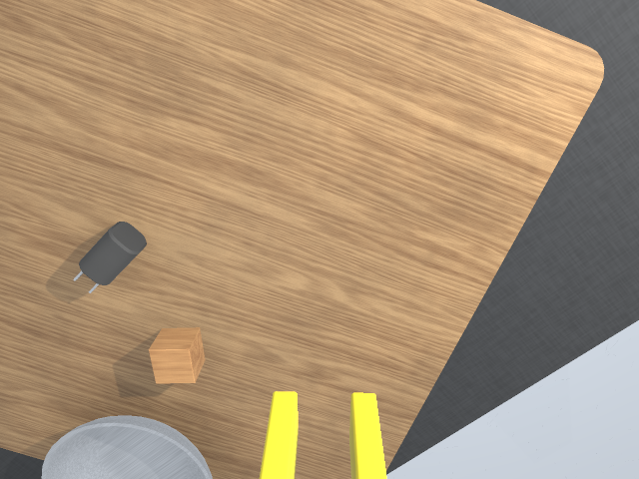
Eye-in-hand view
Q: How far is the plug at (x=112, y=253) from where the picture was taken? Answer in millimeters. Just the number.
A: 309
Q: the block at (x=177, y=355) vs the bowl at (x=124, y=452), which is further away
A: bowl
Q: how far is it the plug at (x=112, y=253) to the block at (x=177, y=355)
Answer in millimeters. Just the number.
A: 82
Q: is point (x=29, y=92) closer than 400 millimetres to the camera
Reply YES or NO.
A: YES
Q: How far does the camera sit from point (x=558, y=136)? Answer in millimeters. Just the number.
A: 299
